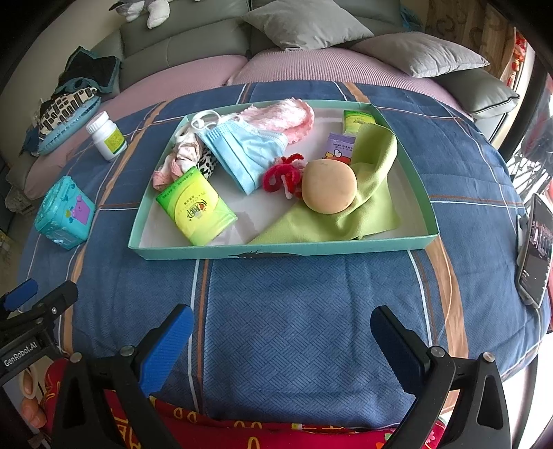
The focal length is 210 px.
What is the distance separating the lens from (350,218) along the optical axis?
179 mm

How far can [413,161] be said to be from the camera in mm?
223

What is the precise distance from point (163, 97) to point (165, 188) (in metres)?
0.484

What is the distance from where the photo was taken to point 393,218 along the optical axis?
18.9cm

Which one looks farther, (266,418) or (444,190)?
(444,190)

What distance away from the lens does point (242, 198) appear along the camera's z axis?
21.4 centimetres

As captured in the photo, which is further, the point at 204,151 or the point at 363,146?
the point at 204,151

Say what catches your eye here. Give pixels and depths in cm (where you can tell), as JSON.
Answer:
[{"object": "green tissue pack", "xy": [195, 206], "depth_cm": 17.0}, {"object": "green cloth", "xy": [346, 214], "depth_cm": 17.7}, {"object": "teal tray", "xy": [277, 249], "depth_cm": 16.3}, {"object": "phone", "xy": [534, 249]}, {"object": "pink fuzzy cloth", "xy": [280, 117], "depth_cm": 22.5}, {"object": "blue plaid cloth", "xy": [311, 311], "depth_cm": 15.8}]

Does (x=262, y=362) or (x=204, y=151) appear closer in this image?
(x=262, y=362)

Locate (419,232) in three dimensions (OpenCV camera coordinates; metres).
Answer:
(0.136, -0.011, 0.176)

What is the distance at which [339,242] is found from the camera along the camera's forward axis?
15.4 centimetres

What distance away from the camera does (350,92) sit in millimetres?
329

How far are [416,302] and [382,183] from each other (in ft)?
0.391

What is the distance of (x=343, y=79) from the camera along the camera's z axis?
0.397 m

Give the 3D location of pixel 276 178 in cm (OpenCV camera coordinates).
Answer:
(-0.4, -6.4, 20.1)

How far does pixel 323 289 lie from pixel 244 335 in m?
0.072

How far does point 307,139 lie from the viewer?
250 mm

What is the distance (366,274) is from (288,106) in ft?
0.727
